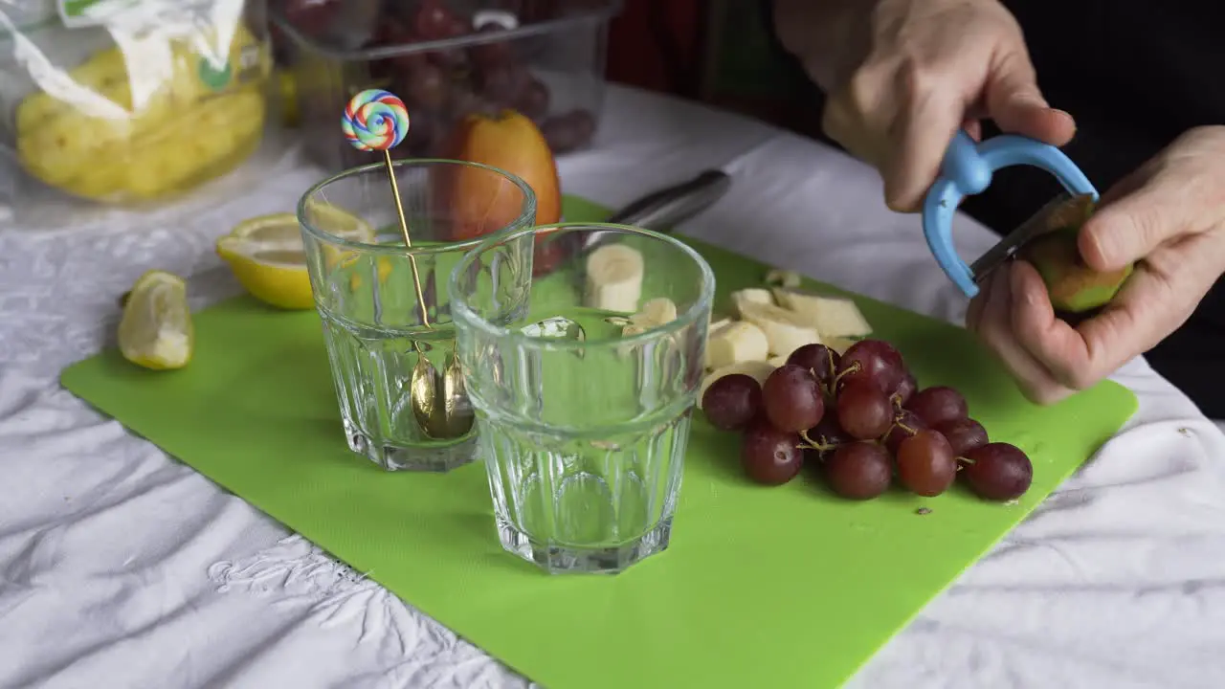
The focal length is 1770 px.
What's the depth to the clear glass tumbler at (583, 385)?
about 56.8 cm
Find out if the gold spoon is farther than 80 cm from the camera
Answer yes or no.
no
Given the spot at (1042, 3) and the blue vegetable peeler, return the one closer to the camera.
the blue vegetable peeler
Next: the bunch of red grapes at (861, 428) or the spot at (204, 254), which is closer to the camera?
the bunch of red grapes at (861, 428)
